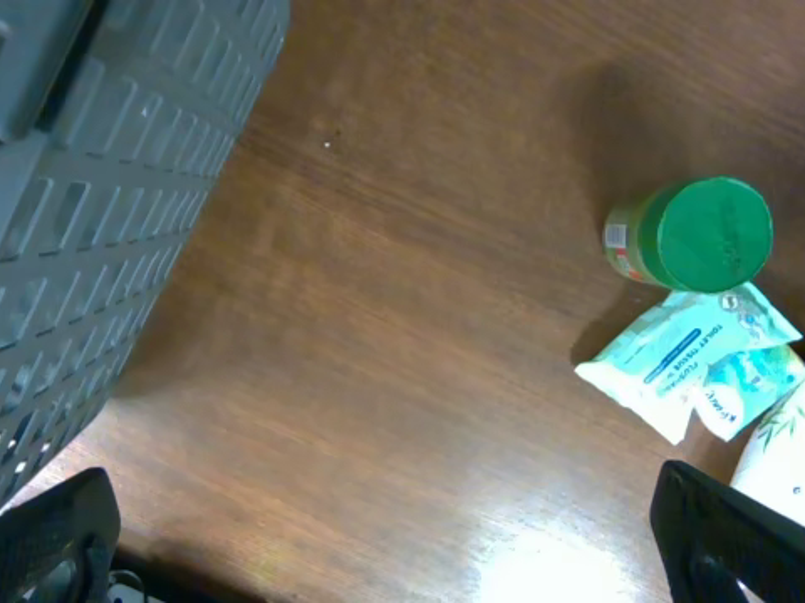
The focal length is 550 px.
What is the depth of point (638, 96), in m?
0.376
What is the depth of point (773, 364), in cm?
36.7
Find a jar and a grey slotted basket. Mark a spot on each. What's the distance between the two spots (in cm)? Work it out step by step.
Jar: at (686, 237), depth: about 30.5 cm
Grey slotted basket: at (49, 245), depth: about 18.2 cm
Offset across the image: about 28.2 cm
Depth offset = 30.5 - 18.2 = 12.3 cm
Straight-line distance = sqrt(offset across the image^2 + depth offset^2) = sqrt(28.2^2 + 12.3^2) = 30.8 cm
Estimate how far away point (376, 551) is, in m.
0.419
